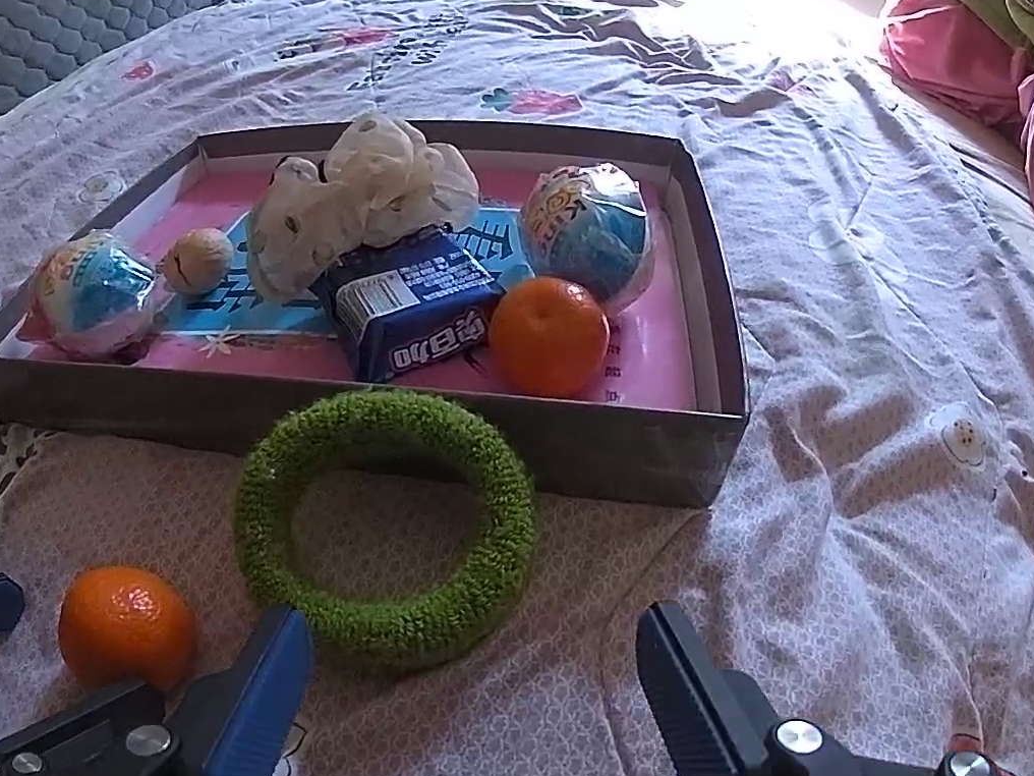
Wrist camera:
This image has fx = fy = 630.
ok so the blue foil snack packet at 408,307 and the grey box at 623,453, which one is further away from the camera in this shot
The blue foil snack packet
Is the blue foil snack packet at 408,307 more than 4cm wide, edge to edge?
Yes
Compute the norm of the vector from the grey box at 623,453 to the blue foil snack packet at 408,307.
8.7cm
